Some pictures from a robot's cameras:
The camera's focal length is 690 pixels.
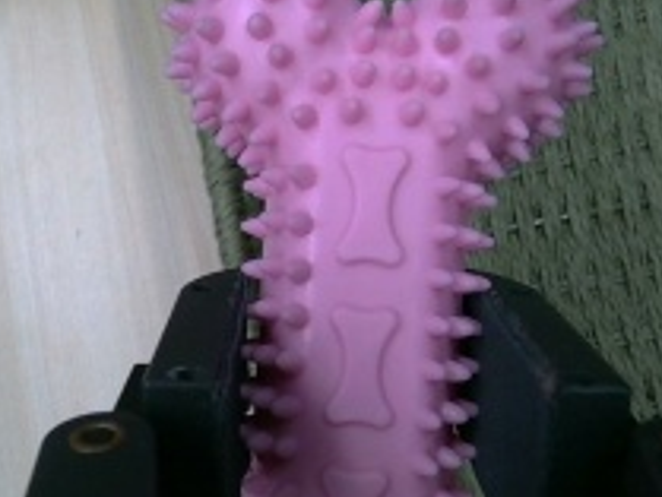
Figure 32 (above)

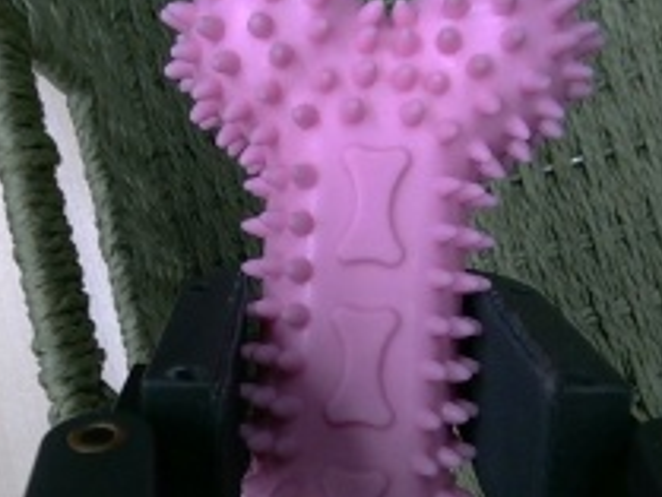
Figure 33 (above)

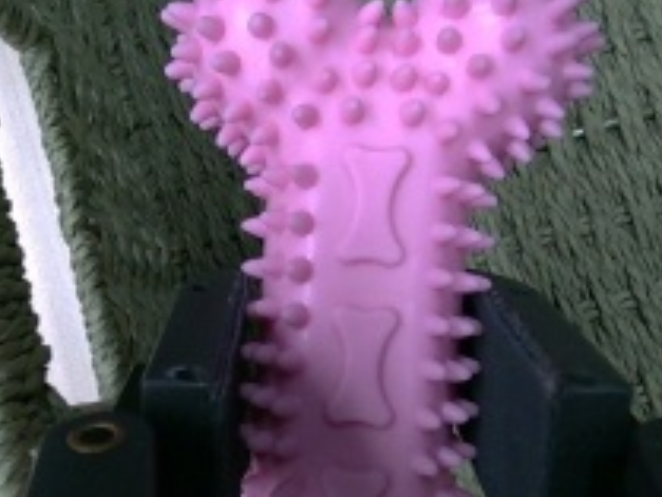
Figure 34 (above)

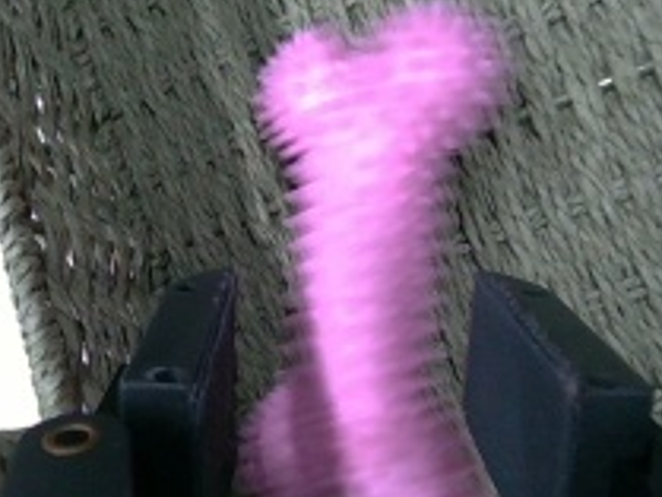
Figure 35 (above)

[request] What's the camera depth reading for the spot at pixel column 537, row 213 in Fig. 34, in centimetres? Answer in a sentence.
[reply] The scene depth at the spot at pixel column 537, row 213 in Fig. 34 is 21 cm.
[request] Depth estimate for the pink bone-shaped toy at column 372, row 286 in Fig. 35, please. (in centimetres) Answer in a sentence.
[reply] The estimated depth of the pink bone-shaped toy at column 372, row 286 in Fig. 35 from the camera is 16 cm.
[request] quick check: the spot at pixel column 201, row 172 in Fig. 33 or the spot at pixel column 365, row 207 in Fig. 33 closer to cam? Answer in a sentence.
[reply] Comparing how far the spot at pixel column 201, row 172 in Fig. 33 and the spot at pixel column 365, row 207 in Fig. 33 are from the camera, the nearer is the spot at pixel column 365, row 207 in Fig. 33.
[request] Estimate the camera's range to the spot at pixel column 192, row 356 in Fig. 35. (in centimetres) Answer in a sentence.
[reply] The camera is separated from the spot at pixel column 192, row 356 in Fig. 35 by 7 cm.
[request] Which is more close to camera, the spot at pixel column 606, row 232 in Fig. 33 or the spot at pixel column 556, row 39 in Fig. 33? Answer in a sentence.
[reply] In the depth comparison of the spot at pixel column 606, row 232 in Fig. 33 and the spot at pixel column 556, row 39 in Fig. 33, the closer one is the spot at pixel column 556, row 39 in Fig. 33.
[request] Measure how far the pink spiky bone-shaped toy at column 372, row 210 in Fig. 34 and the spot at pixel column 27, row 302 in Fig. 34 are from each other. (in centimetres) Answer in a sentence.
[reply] In the real scene, the pink spiky bone-shaped toy at column 372, row 210 in Fig. 34 and the spot at pixel column 27, row 302 in Fig. 34 are separated by 7 cm, point to point.
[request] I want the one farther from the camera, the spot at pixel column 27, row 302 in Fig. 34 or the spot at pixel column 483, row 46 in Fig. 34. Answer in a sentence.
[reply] Depth comparison of the spot at pixel column 27, row 302 in Fig. 34 and the spot at pixel column 483, row 46 in Fig. 34: the farther is the spot at pixel column 27, row 302 in Fig. 34.
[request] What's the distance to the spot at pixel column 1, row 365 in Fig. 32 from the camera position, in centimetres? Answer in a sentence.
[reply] The distance between the lens and the spot at pixel column 1, row 365 in Fig. 32 is 28 cm.
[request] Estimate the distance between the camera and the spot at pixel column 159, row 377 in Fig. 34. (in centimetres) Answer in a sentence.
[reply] The z-distance from the camera to the spot at pixel column 159, row 377 in Fig. 34 is 7 cm.
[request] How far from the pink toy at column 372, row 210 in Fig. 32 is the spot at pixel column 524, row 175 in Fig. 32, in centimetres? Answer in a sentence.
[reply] The pink toy at column 372, row 210 in Fig. 32 lies at a distance from the spot at pixel column 524, row 175 in Fig. 32 of about 21 cm.
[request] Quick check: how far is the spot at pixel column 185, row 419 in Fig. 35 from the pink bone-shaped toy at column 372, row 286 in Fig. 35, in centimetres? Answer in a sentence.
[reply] The actual distance between the spot at pixel column 185, row 419 in Fig. 35 and the pink bone-shaped toy at column 372, row 286 in Fig. 35 is close to 9 cm.
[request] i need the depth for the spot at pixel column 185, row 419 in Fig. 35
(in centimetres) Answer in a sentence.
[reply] From where the picture was taken, the spot at pixel column 185, row 419 in Fig. 35 is about 7 cm away.
